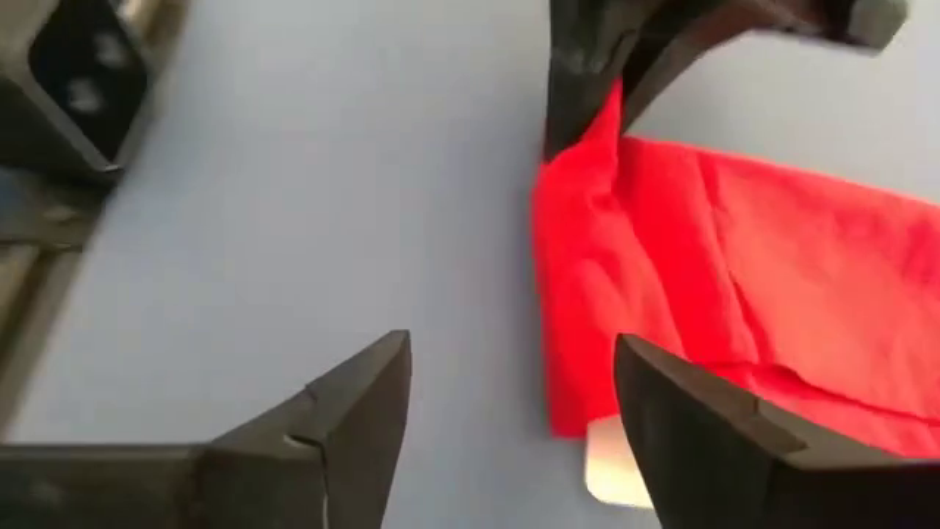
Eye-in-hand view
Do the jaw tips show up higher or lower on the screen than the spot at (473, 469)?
In the shot, the jaw tips appear higher than the spot at (473, 469).
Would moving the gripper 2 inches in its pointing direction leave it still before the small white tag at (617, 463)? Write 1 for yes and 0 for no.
0
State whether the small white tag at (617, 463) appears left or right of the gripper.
It's right for the small white tag at (617, 463).
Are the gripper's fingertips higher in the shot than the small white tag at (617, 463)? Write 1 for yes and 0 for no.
1.
